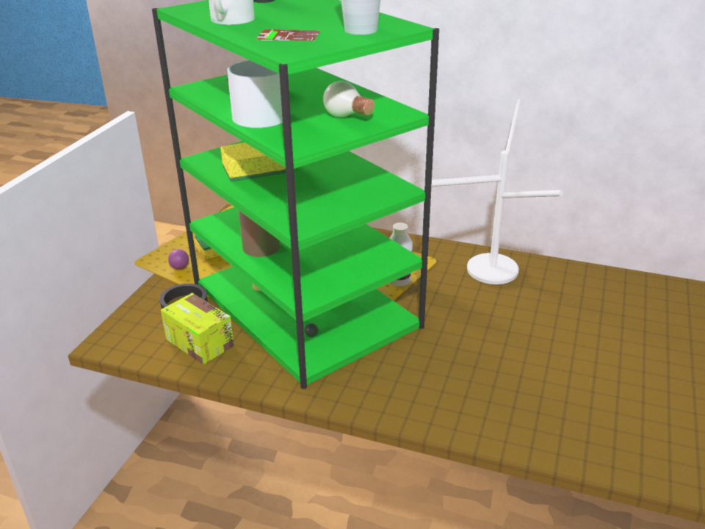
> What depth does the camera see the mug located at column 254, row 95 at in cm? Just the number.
111
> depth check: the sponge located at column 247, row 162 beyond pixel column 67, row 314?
no
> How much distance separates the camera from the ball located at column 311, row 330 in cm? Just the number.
133
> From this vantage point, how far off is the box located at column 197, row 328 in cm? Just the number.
129
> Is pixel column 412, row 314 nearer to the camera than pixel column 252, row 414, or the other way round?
pixel column 412, row 314
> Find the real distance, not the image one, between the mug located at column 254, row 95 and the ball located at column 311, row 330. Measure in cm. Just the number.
45
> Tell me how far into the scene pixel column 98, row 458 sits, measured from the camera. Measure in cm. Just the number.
191
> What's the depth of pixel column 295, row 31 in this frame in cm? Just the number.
109
